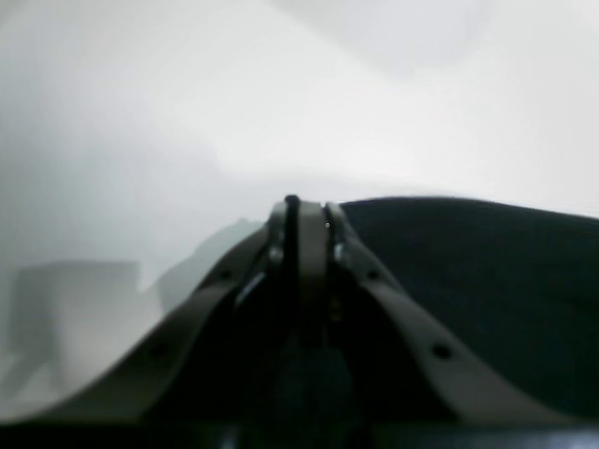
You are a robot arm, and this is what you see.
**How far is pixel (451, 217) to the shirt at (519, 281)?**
0.043 m

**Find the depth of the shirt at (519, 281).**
0.153 m

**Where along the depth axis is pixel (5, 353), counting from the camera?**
0.142 m

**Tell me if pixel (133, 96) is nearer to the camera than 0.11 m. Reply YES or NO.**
NO

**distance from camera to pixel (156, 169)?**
0.154 m

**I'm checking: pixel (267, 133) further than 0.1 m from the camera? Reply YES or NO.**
YES

